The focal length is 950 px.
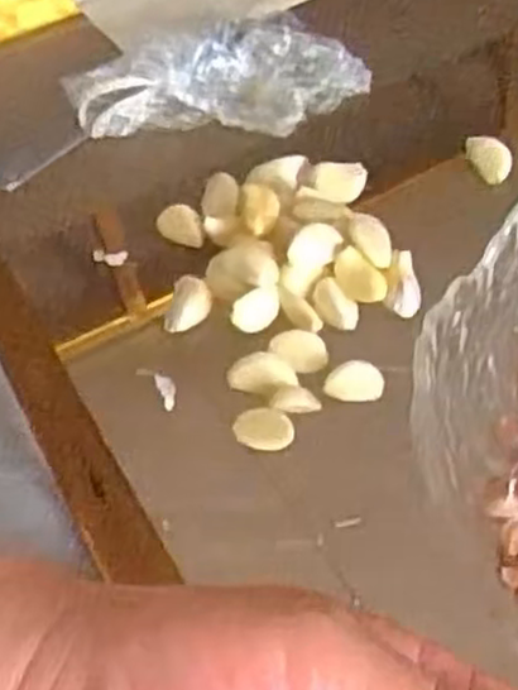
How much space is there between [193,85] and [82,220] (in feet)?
1.233

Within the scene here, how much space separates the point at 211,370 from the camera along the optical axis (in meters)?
0.955

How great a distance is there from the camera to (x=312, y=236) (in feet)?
1.348

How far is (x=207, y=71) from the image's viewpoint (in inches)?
20.02

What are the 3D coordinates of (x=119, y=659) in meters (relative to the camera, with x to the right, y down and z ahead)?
(-0.028, 0.065, 0.202)

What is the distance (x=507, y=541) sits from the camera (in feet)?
1.033

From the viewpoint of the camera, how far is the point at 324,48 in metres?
0.509

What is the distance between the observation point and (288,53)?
20.10 inches

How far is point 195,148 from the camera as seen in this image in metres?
0.813

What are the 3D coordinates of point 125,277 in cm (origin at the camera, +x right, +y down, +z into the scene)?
(-12.3, -6.4, 89.7)

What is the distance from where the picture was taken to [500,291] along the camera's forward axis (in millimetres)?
347

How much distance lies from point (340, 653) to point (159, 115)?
36.7 cm

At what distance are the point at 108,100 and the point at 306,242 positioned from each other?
0.524ft

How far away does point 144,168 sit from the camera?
820 millimetres

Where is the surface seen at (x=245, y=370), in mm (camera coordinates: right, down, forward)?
(-5, 10, 384)
